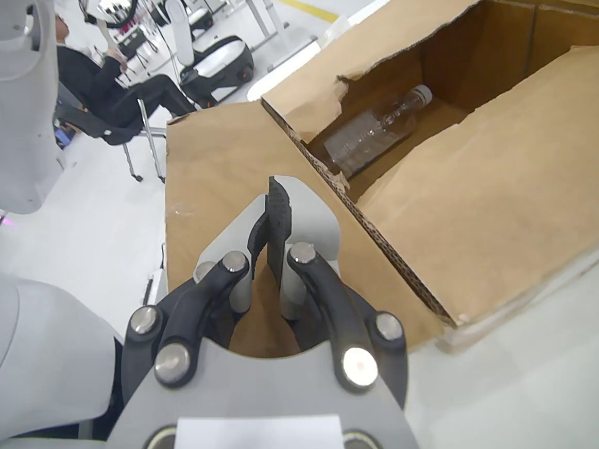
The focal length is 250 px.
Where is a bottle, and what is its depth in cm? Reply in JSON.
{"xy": [380, 126], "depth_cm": 35.1}
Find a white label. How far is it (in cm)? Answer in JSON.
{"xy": [284, 446], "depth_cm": 4.6}
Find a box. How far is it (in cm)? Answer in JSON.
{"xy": [492, 204], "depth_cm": 12.3}
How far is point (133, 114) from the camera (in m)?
1.690
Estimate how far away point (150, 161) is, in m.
2.283
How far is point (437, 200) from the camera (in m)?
0.139
